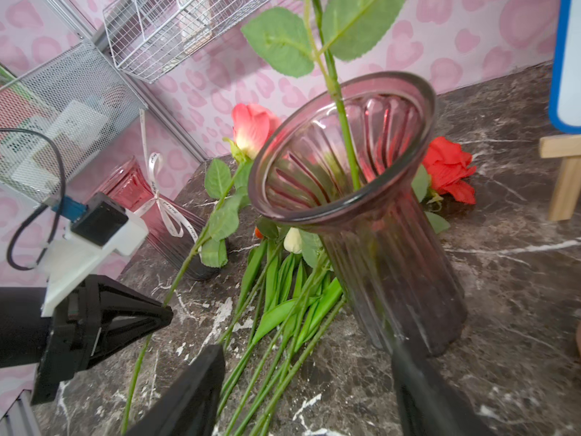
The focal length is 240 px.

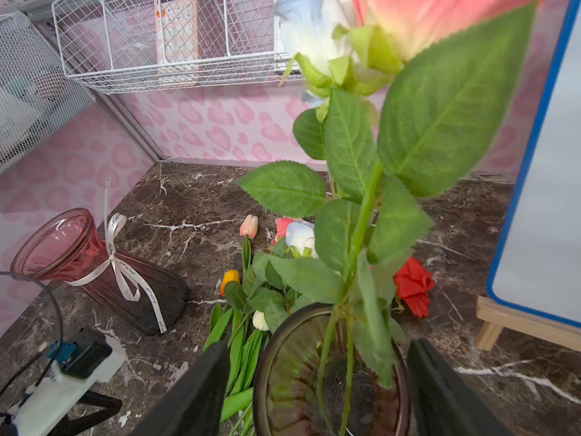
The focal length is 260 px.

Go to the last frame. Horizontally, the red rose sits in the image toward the right.
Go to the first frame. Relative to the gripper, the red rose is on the right.
